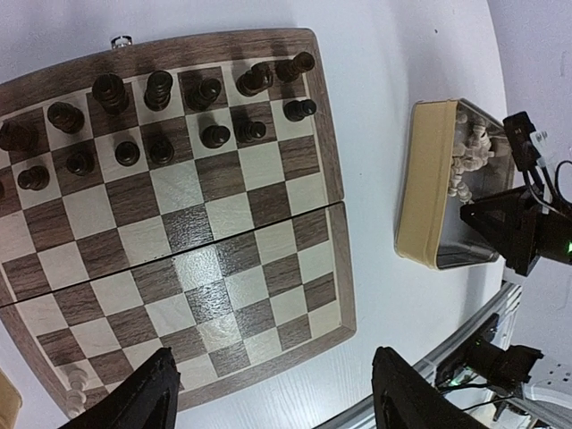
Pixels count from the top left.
Operator: how far is the square wooden checkered chessboard @ (206, 241) in front of gripper along the direction its pointing
Robot: 4.5 in.
Operator: How far to the left or right of where the gripper is pointing is the square wooden checkered chessboard @ (206, 241)?
Robot: My estimate is 2.0 in to the left.
